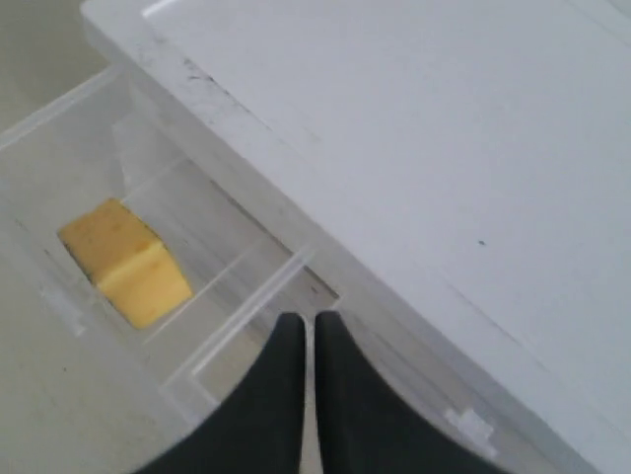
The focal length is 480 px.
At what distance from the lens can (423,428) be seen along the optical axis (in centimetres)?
7.1

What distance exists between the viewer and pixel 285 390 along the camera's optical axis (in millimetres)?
82

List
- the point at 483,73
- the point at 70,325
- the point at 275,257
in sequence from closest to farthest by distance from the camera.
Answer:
1. the point at 483,73
2. the point at 275,257
3. the point at 70,325

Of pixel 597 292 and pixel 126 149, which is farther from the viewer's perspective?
pixel 126 149

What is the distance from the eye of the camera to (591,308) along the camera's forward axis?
20.5 cm

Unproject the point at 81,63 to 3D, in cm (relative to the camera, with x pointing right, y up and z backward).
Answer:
(-23.0, 15.2, -48.7)

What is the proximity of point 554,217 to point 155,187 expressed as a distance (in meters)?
0.261

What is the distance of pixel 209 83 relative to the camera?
216 mm

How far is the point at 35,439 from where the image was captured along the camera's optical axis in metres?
0.344

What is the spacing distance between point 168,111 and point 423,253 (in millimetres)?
130

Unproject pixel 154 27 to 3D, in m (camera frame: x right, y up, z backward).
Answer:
(-0.073, 0.086, -0.224)

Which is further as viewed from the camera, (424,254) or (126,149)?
(126,149)

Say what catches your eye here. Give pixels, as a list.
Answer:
- sponge [128,265]

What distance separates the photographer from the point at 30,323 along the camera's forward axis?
37.5 cm

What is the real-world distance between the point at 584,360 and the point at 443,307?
6.0cm

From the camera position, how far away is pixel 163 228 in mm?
385

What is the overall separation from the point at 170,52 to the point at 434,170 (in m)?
0.130

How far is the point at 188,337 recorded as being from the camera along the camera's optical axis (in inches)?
15.49
